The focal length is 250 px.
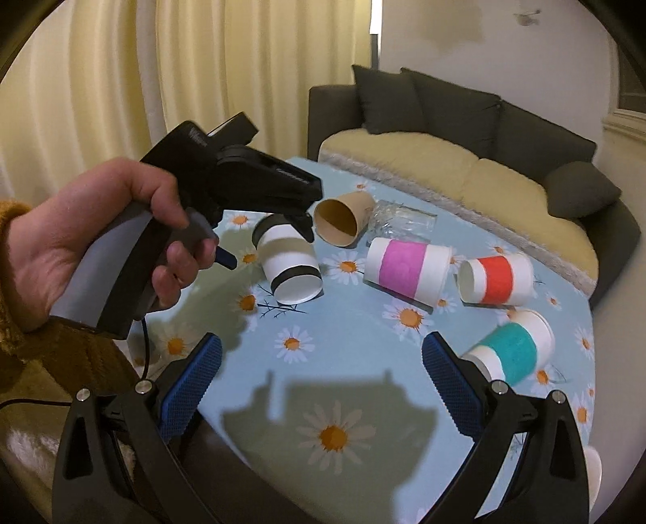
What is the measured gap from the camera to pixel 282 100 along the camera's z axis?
3.102 ft

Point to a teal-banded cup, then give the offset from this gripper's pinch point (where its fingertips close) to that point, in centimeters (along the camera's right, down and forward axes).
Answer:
(510, 354), offset (17.0, 4.2, 3.4)

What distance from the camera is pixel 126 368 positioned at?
282 mm

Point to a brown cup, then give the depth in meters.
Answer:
(343, 219), 0.381 meters

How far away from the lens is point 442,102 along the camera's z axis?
878 mm

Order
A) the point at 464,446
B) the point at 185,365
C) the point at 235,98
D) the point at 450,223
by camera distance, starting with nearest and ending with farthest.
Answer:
the point at 185,365, the point at 464,446, the point at 450,223, the point at 235,98

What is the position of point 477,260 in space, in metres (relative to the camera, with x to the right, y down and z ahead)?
(0.194, -0.009, 0.262)

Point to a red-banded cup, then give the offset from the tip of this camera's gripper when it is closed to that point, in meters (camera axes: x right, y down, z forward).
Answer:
[496, 280], offset (0.210, -0.021, 0.112)

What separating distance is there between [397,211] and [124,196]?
30.0 centimetres

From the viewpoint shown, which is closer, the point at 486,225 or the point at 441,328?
the point at 441,328

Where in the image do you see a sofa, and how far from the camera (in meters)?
[464, 133], 0.903 meters

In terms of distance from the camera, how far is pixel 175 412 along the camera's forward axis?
6.3 cm

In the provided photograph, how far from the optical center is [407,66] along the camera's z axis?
102.6 centimetres

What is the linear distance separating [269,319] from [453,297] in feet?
0.757

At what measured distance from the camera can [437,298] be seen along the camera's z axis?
0.795 feet

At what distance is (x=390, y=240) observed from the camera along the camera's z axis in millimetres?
276

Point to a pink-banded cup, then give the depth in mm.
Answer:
(407, 270), 251 mm

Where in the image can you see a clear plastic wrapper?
(403, 221)

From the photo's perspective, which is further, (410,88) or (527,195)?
(410,88)

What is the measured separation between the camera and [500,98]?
2.372 feet

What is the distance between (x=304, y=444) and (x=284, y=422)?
2.7 centimetres

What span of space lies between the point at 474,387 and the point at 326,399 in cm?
16.3

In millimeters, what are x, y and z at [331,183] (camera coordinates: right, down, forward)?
(25, -179, 507)
